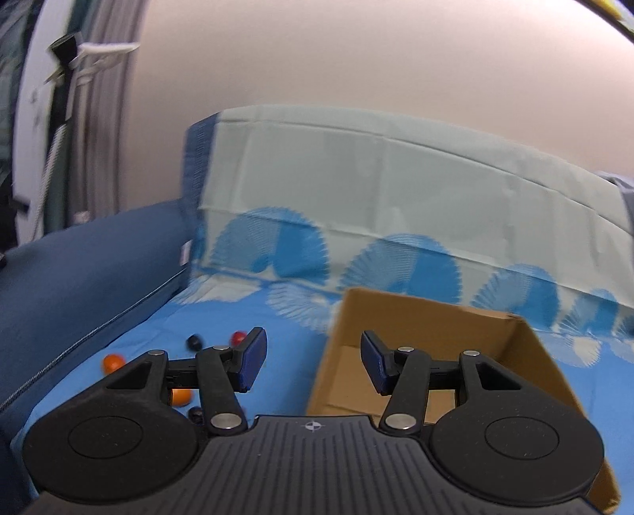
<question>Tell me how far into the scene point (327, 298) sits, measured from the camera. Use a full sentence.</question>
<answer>Point (327, 298) appears at a camera distance of 64.9 cm.</answer>
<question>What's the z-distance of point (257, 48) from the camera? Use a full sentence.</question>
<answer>The depth at point (257, 48) is 69.4 cm.</answer>
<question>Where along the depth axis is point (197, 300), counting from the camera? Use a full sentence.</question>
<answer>From the lens, point (197, 300) is about 58.8 cm away.</answer>
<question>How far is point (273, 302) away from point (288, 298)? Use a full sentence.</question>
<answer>Taking depth into account, point (273, 302) and point (288, 298) are 3.8 cm apart.</answer>
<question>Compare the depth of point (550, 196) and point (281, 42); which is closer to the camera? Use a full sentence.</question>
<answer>In the depth comparison of point (550, 196) and point (281, 42), the closer one is point (550, 196).</answer>
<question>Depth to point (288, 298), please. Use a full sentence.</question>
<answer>Along the camera's viewing axis, point (288, 298) is 63.7 cm out.</answer>
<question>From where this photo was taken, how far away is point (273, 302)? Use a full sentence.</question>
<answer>Seen from the camera, point (273, 302) lies at a depth of 61.3 cm.</answer>
